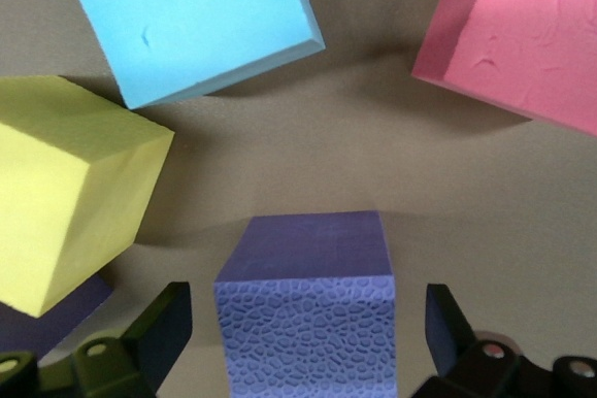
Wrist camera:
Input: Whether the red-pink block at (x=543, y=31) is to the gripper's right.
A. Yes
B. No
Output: A.
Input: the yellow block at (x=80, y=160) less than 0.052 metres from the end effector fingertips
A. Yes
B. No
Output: B.
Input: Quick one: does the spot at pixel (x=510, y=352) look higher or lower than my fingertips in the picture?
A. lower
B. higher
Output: A.
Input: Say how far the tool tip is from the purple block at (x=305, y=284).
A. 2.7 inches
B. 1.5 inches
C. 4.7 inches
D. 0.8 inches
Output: B.
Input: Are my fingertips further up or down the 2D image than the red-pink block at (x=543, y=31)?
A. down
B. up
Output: A.
